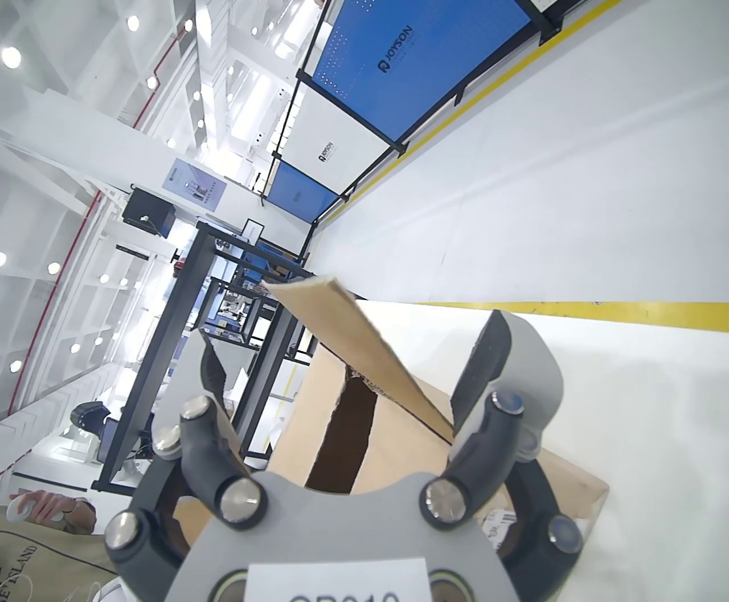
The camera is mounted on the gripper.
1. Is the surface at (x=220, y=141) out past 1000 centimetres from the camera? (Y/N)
N
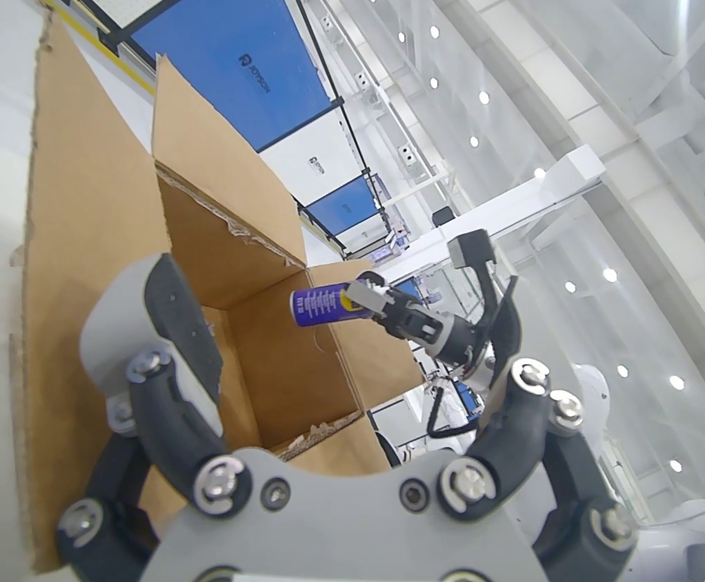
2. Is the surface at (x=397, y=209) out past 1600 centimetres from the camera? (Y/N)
N
